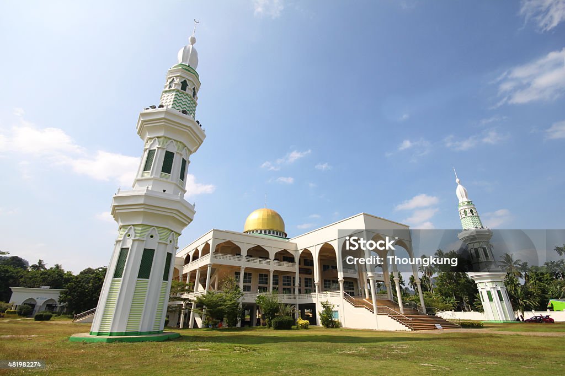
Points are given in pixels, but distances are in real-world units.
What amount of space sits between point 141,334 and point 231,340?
148 inches

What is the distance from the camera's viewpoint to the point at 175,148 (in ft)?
50.1

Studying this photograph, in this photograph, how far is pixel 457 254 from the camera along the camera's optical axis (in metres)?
35.9

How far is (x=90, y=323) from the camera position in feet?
86.5

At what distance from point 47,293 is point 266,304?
4227 centimetres

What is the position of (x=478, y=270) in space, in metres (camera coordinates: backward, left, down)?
(-34.34, -24.51, 10.40)

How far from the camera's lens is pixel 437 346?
11.0 m

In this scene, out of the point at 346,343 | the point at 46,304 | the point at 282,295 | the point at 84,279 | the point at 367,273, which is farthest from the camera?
the point at 46,304

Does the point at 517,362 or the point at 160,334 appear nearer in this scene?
the point at 517,362

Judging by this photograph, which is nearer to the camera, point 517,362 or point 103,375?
point 103,375

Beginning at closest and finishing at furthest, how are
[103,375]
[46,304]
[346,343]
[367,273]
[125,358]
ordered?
[103,375] < [125,358] < [346,343] < [367,273] < [46,304]

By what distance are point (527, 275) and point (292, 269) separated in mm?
41086

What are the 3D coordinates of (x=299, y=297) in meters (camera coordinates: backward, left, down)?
(-27.48, -1.69, 10.98)

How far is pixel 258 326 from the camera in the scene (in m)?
24.2

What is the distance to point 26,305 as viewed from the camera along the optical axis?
3803 centimetres

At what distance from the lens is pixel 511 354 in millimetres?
9227

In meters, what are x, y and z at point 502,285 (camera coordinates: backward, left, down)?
(-32.03, -25.76, 11.38)

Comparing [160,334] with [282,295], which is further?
[282,295]

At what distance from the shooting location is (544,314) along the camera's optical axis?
3359 centimetres

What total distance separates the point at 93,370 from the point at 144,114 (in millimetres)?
12542

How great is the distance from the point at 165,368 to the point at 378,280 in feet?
97.9

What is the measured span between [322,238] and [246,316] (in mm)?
11732

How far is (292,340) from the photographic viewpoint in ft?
42.1
